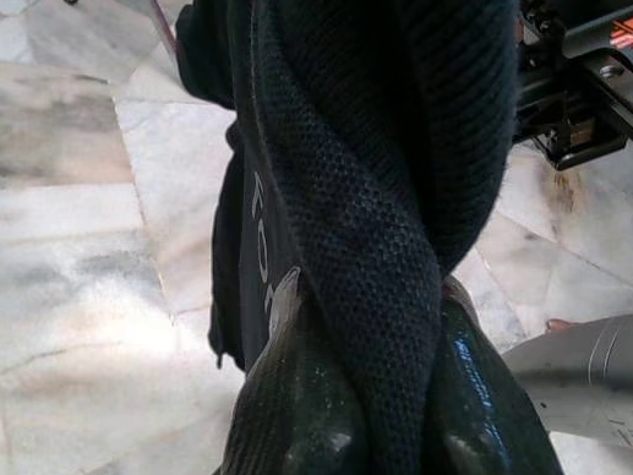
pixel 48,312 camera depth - 84.1 cm
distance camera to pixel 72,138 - 102.7 cm
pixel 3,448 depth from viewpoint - 72.9 cm
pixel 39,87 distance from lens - 108.1 cm
